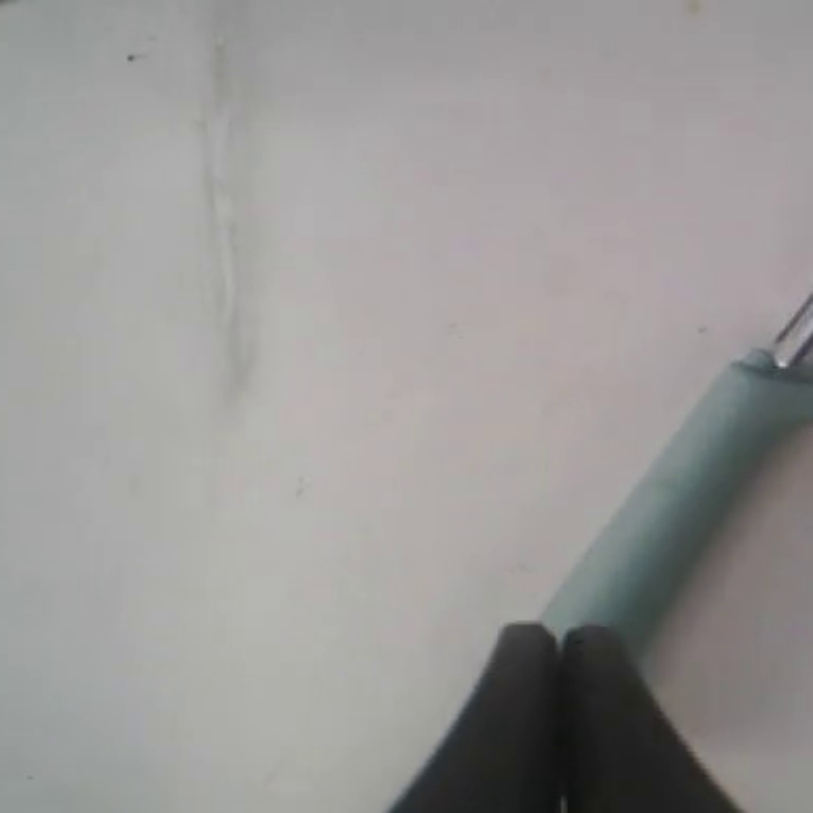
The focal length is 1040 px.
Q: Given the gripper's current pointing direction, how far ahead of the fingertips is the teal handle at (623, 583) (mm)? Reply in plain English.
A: The teal handle at (623, 583) lies ahead of the gripper tips, along the gripper axis, by 98 millimetres.
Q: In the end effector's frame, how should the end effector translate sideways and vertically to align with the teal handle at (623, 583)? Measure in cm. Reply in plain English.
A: To line the gripper up with the teal handle at (623, 583) in its own frame, it should move 1.6 centimetres right and 2.8 centimetres down.
